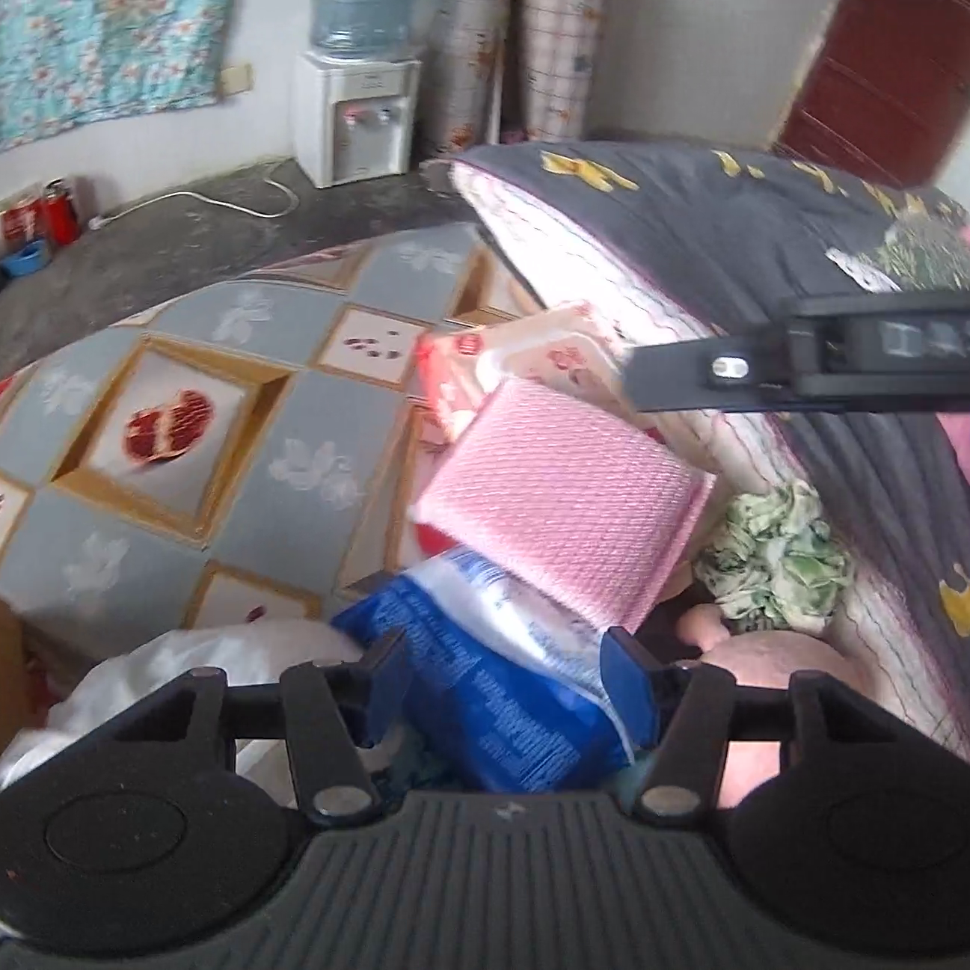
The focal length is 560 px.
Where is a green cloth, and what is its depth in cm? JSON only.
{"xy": [774, 570], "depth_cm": 25.1}
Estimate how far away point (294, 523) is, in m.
0.29
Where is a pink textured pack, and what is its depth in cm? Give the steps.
Pixel: (550, 485)
Edge pixels: (461, 436), (675, 563)
Size in the image = sqrt((675 - 461)**2 + (563 - 436)**2) = 249 px
True size ~ 10.8 cm
Depth = focal length * true size / size in the image = 560 * 10.8 / 249 = 24.3 cm
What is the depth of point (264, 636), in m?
0.19
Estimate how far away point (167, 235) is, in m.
1.09
